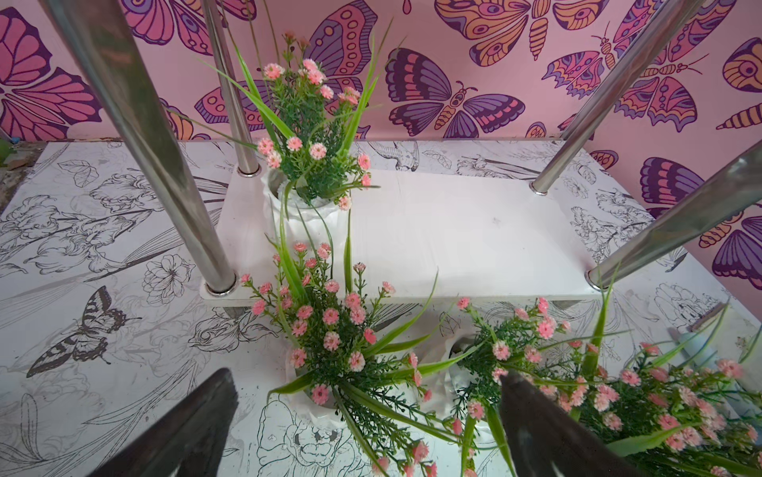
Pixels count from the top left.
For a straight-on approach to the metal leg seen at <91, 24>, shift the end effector eleven centimetres left and eleven centimetres up.
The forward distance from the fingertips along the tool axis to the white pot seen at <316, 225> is sixteen centimetres.
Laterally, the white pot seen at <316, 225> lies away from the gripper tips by five centimetres left.
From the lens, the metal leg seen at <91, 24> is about eleven centimetres away.
